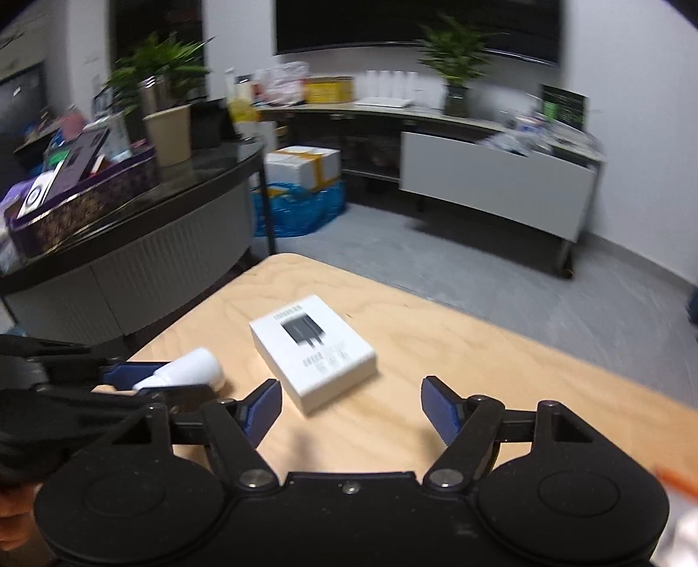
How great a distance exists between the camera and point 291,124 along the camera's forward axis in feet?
4.018

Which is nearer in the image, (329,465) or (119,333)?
(329,465)

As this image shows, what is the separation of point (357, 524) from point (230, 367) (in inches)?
7.86

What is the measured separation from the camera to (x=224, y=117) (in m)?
0.544

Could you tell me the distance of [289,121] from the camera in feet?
3.989

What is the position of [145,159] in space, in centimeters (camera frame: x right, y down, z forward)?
(-28.3, -20.3, 34.7)

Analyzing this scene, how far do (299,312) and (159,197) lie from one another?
29.2cm

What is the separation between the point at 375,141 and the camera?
1145mm

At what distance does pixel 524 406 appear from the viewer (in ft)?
0.630

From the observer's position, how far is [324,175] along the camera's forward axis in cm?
113.6

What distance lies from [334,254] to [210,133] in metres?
0.596

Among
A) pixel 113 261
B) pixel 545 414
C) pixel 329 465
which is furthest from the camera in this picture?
pixel 113 261

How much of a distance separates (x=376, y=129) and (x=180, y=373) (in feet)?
3.914

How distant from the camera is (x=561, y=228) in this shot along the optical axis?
31.56 inches

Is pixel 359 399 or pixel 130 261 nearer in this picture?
pixel 359 399

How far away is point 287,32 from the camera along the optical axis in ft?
3.909

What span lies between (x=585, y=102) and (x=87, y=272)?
1458 millimetres

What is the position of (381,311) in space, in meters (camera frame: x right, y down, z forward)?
(0.024, 0.003, 0.270)

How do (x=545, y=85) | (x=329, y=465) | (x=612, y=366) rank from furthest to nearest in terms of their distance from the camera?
(x=545, y=85) > (x=612, y=366) > (x=329, y=465)

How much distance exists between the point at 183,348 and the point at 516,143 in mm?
975

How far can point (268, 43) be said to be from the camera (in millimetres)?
1320

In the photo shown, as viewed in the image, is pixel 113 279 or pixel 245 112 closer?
pixel 113 279

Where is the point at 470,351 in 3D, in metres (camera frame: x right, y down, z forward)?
(0.089, 0.033, 0.233)
